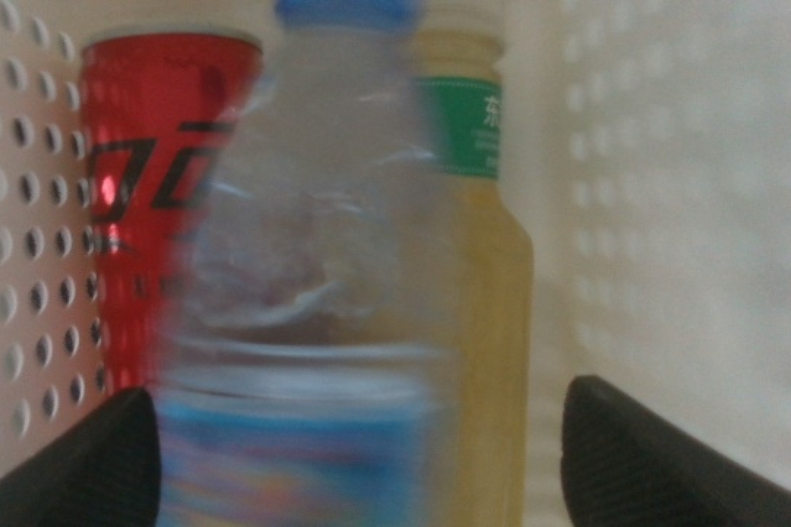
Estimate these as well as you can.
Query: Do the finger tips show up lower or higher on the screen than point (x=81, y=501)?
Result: higher
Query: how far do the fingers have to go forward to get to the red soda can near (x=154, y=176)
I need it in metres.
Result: 0.098
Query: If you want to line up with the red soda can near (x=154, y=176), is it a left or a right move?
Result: left
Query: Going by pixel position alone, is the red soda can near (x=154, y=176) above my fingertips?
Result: yes
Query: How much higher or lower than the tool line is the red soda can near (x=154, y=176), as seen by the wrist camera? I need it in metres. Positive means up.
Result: 0.024
